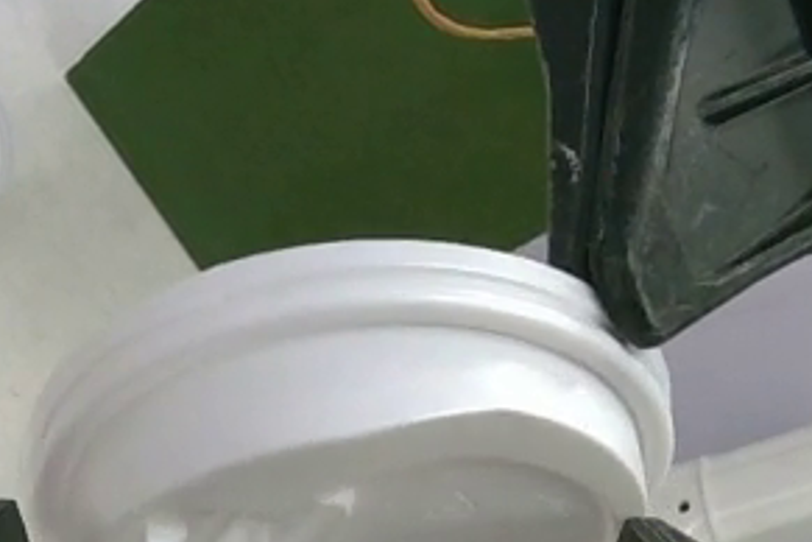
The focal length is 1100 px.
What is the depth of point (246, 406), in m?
0.122
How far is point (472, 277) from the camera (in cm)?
12.8
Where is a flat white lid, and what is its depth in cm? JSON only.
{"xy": [358, 423], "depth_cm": 12.0}
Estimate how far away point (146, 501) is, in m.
0.124
